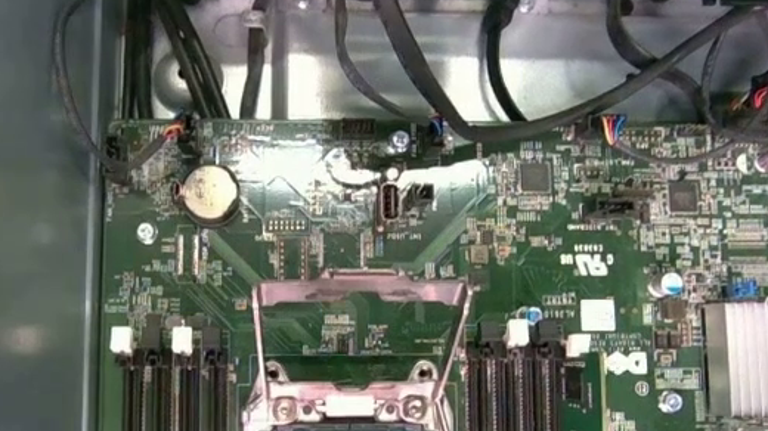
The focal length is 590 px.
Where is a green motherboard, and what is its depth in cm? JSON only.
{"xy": [496, 306], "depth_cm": 21.8}
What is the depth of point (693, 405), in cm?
21.8
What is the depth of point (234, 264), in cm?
21.7
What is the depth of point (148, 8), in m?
0.239
